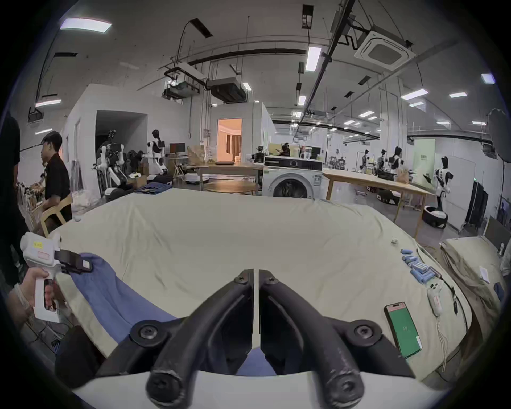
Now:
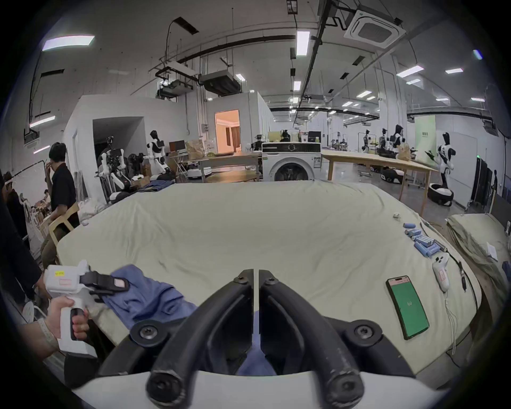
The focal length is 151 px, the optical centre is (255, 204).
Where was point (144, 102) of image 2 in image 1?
[149, 100]
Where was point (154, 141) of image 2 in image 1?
[155, 141]
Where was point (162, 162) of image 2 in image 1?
[161, 163]
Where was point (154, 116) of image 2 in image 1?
[157, 115]
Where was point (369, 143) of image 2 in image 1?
[367, 162]
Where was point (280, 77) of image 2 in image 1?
[286, 90]
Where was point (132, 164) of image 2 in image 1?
[130, 161]
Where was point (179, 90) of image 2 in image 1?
[186, 92]
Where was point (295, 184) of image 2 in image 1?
[296, 202]
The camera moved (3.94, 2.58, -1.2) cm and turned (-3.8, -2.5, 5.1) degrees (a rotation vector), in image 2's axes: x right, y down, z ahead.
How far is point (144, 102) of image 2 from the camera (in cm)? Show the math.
Match in image 1: (149, 100)
Lens distortion: too large to triangulate
Depth by eye: about 333.0 cm
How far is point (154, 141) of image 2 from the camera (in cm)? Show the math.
Match in image 1: (155, 141)
Lens distortion: too large to triangulate
Depth by eye: about 307.3 cm
